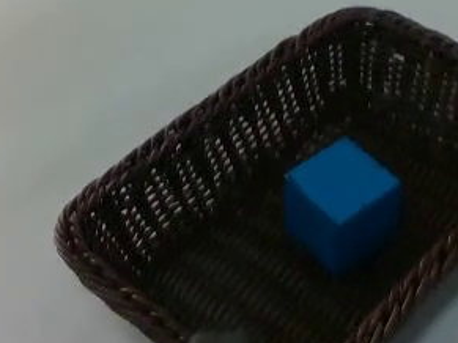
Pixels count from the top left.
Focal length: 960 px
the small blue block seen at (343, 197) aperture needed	0.069 meters
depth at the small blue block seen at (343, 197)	0.546 meters
